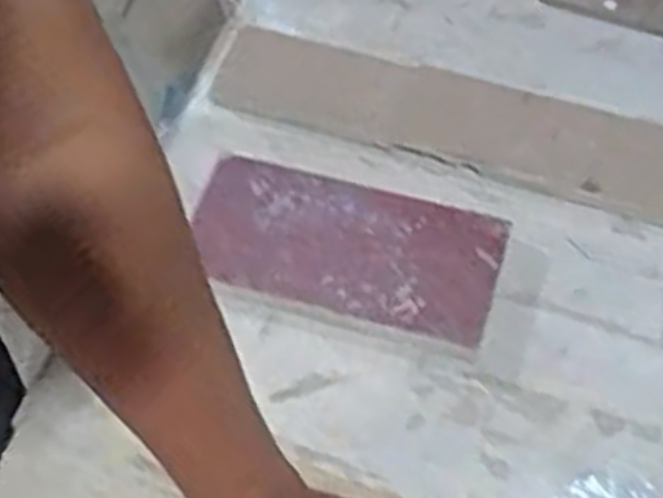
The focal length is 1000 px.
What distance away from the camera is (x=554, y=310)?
0.610 metres

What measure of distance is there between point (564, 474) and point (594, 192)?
179 millimetres

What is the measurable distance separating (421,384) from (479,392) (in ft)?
0.113

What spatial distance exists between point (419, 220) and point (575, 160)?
0.360 feet

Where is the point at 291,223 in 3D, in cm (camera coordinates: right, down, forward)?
(-2.5, -1.6, 62.4)

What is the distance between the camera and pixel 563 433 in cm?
57.4

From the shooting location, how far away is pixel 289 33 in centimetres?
71.1

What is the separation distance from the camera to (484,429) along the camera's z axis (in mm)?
579

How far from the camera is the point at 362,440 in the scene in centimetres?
57.8

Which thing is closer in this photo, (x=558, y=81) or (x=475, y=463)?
(x=475, y=463)

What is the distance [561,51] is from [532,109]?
0.202 ft

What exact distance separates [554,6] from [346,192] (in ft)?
0.702

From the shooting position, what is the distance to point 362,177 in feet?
2.153

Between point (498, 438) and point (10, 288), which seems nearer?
point (10, 288)

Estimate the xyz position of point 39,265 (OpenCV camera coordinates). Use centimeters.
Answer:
(-10.4, 0.6, 35.9)

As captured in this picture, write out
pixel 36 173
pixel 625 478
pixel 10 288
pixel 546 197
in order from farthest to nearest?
pixel 546 197 → pixel 625 478 → pixel 10 288 → pixel 36 173

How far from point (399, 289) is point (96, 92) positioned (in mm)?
307

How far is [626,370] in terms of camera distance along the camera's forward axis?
587 mm

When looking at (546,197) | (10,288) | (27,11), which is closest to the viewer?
(27,11)

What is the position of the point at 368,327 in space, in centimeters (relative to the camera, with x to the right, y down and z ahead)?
(2.2, 4.6, 59.2)

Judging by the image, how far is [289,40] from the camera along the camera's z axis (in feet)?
2.314

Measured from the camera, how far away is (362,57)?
2.291 feet

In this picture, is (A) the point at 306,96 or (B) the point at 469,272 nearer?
(B) the point at 469,272
